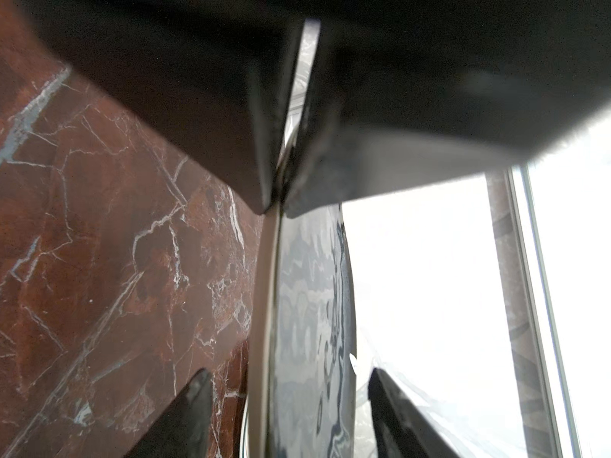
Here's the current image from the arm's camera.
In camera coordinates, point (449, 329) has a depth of 44.9 cm.
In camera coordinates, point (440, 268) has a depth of 46.4 cm.
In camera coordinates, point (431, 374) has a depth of 44.7 cm.
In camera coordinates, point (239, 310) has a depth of 32.8 cm.
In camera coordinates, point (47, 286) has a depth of 14.2 cm.
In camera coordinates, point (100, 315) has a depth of 16.8 cm.
